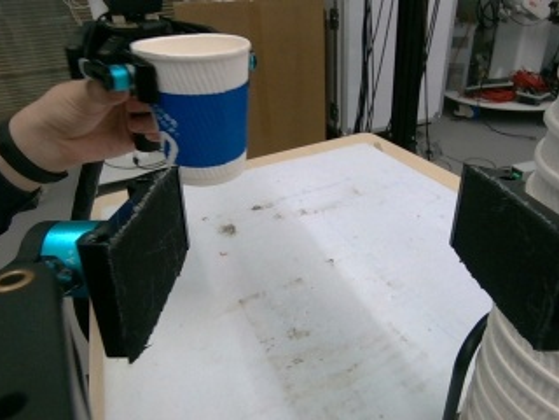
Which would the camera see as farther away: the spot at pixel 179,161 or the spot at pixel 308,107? The spot at pixel 308,107
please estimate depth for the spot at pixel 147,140 Approx. 0.35m
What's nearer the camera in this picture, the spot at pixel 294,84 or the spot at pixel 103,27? The spot at pixel 103,27
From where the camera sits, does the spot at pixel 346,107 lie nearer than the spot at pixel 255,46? Nope
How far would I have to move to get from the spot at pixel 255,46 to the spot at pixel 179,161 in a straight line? Approx. 1.80m
